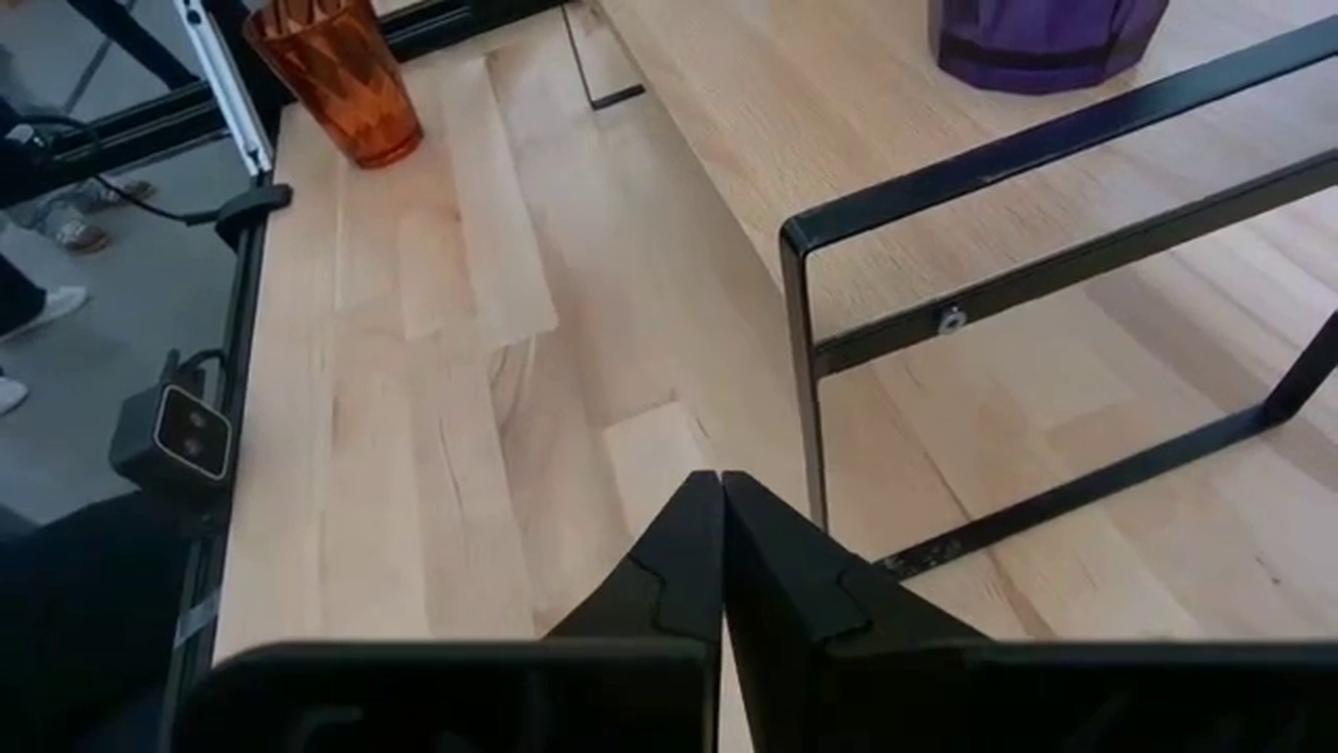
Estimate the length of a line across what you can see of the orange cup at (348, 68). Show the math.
Real span ≈ 7.7 cm
Edges: (304, 106), (383, 39)
Apparent span = √((383 − 304)² + (106 − 39)²) = 104 px
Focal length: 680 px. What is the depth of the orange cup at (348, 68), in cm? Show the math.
Distance from the camera = focal length × real span ÷ apparent span = 680 × 7.7 ÷ 104 = 50.3 cm
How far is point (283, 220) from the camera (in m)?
0.522
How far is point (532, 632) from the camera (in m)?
0.287
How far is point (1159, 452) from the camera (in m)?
0.277
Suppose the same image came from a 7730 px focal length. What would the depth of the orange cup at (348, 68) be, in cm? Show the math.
Distance from the camera = focal length × real span ÷ apparent span = 7730 × 7.7 ÷ 104 = 572.3 cm
